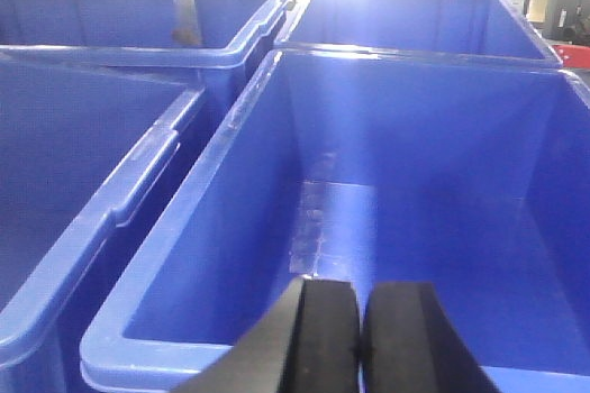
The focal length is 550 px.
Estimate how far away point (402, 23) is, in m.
1.040
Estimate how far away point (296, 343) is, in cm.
9.7
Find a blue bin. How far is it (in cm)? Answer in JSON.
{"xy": [380, 17], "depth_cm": 103.8}
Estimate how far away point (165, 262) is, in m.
0.305
